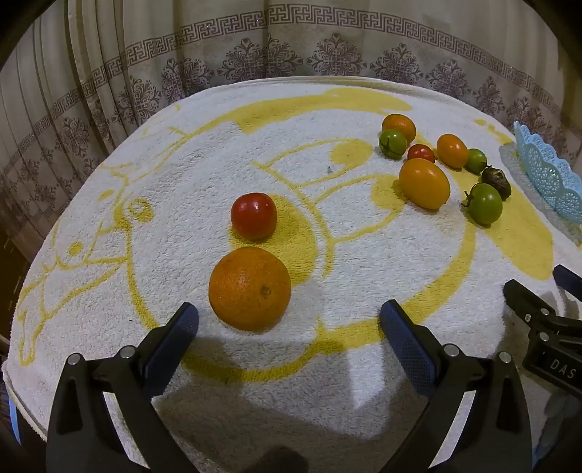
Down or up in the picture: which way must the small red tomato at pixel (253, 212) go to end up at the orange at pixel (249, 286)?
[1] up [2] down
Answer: 2
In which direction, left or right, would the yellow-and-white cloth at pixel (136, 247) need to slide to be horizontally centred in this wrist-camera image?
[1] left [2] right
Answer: 2
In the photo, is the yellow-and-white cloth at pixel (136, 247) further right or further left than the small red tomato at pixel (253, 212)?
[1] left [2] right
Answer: 1
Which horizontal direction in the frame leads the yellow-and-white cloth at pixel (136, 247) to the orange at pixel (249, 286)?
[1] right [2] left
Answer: 1
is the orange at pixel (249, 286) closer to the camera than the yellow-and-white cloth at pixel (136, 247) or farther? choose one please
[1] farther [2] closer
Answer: 2
